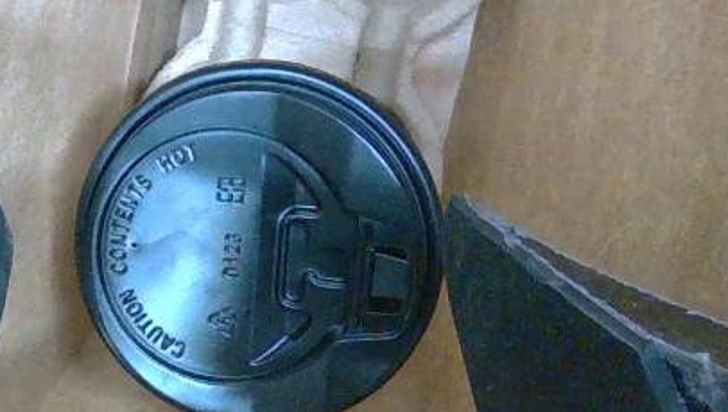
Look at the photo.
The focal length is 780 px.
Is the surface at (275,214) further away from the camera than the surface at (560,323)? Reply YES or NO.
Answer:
YES
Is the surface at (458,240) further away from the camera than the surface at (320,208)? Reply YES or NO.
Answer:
NO
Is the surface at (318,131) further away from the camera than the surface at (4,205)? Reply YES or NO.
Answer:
YES
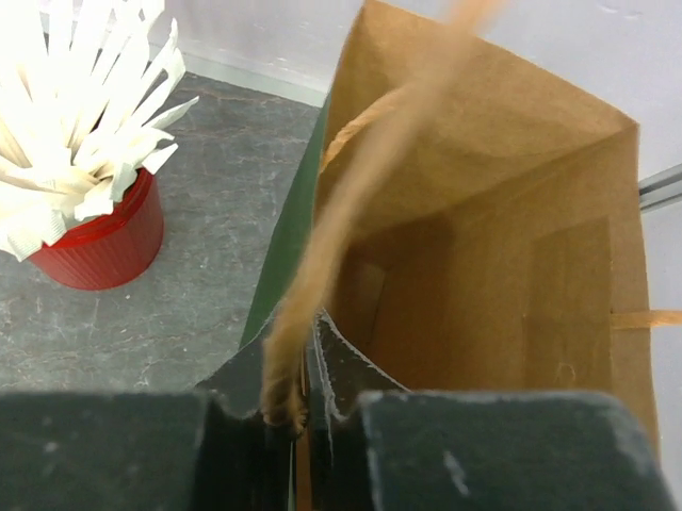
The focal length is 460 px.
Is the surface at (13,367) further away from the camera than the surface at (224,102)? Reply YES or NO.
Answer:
NO
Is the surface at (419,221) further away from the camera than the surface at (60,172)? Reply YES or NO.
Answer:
YES
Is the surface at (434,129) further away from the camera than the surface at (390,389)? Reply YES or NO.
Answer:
YES
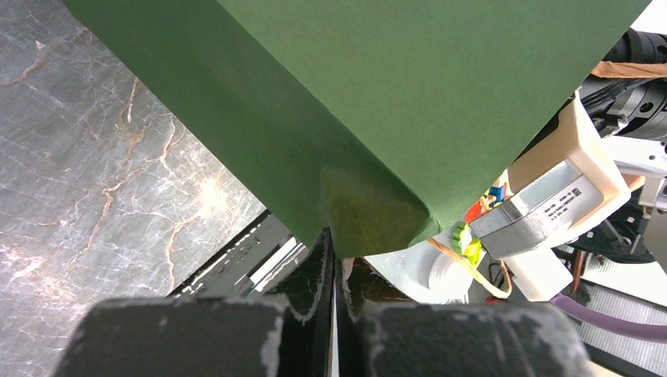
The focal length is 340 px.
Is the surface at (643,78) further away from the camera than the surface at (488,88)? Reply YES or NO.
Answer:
YES
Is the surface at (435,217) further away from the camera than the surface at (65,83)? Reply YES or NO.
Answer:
NO
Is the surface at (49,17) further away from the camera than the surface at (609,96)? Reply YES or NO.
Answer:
YES
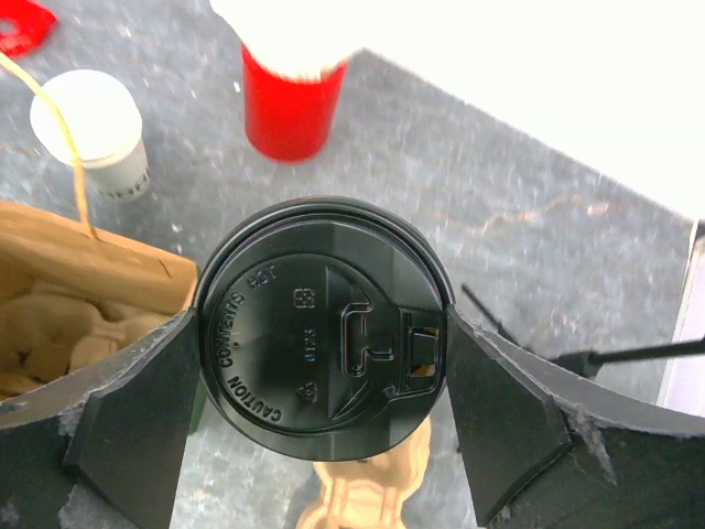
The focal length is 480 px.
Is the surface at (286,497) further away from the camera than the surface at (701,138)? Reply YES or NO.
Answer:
NO
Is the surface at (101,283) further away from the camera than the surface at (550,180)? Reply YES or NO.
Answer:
NO
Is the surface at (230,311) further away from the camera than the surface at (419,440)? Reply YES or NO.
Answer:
NO
